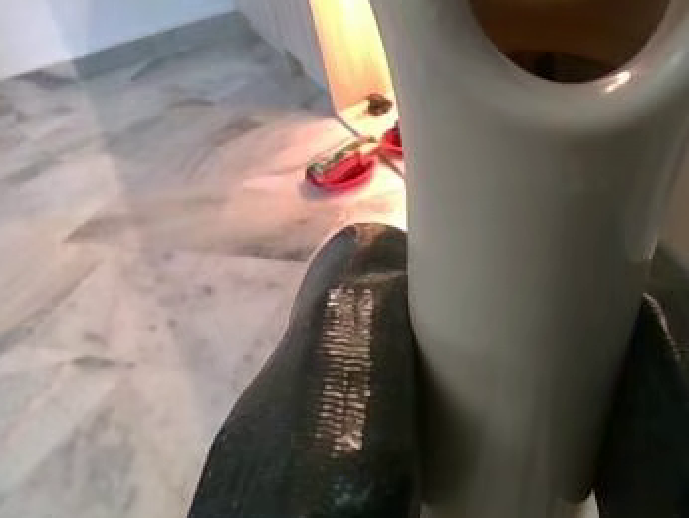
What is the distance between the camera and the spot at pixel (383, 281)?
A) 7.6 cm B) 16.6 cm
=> A
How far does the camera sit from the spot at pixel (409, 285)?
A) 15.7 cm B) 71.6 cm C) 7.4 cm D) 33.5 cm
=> C
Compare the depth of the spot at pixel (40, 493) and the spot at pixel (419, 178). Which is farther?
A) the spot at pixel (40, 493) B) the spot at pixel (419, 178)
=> A
